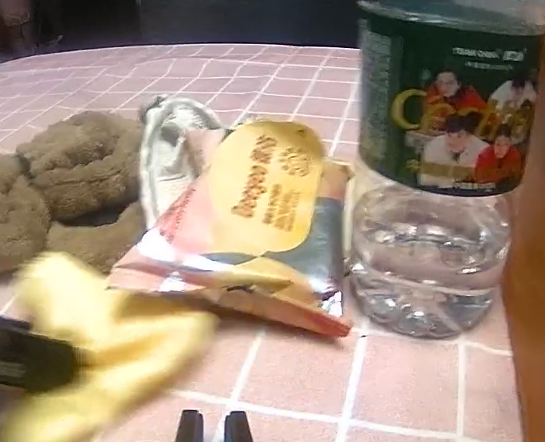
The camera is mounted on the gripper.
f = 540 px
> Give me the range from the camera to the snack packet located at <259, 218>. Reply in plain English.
About 223 millimeters from the camera.
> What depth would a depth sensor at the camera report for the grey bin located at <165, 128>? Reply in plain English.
The camera can't see the grey bin from here.
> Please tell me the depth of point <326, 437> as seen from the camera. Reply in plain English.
About 166 millimeters.
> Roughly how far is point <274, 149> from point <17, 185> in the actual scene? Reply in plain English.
It's about 124 millimeters.
